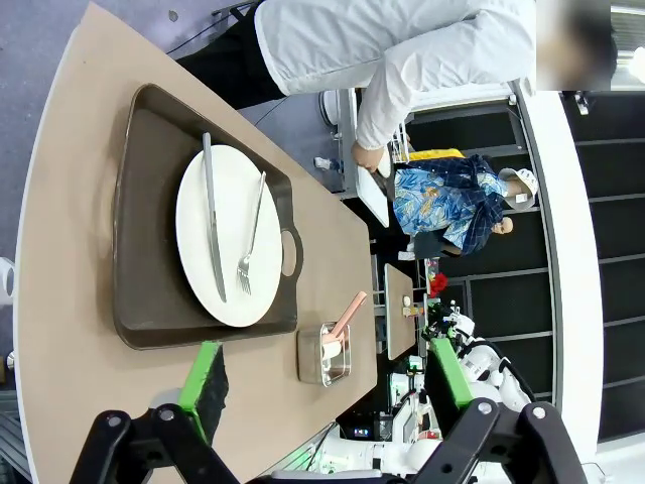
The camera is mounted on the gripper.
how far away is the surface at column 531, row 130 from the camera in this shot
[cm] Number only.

408.2

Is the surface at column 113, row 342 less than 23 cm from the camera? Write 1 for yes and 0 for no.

0

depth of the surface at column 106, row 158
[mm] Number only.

323

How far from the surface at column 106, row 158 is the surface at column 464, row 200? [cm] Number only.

190.2

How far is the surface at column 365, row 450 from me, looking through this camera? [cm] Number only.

103.0

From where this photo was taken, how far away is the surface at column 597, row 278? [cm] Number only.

348.7

